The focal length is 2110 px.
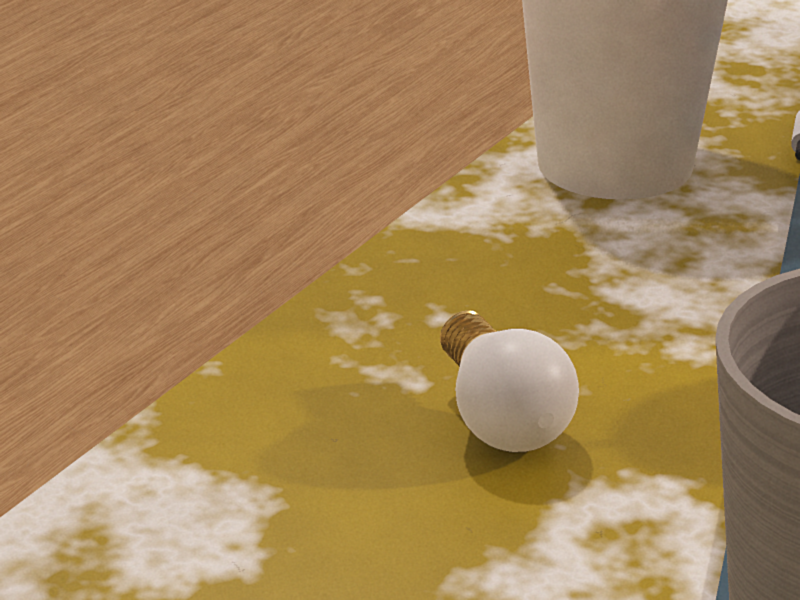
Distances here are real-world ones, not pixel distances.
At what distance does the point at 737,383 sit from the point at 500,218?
321mm

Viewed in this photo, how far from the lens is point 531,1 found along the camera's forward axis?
2.582ft

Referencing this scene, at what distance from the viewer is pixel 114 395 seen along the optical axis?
7.486 ft

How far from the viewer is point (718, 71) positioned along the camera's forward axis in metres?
0.917

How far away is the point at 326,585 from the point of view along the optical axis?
60.2 cm

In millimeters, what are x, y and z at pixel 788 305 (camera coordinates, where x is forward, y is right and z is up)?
(528, 97, -1)

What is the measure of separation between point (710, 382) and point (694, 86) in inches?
5.72

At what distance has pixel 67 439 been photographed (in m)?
2.207

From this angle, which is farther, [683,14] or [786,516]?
[683,14]

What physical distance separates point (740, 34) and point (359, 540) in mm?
417

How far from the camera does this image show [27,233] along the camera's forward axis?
8.549 ft

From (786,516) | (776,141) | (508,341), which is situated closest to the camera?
(786,516)

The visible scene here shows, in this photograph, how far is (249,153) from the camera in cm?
280.0

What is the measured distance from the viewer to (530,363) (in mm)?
640

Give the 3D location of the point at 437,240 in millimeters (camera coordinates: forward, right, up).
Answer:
(783, 14, 22)

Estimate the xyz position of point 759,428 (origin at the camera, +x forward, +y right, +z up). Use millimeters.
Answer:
(480, 82, -29)

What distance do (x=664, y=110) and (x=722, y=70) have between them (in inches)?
5.37

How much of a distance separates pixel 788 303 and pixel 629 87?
26.6cm

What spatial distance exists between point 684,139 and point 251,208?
1.880 meters

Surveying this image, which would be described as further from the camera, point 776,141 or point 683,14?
point 776,141

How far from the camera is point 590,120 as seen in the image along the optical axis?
2.603 feet

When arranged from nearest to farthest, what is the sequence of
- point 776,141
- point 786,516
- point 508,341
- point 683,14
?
1. point 786,516
2. point 508,341
3. point 683,14
4. point 776,141
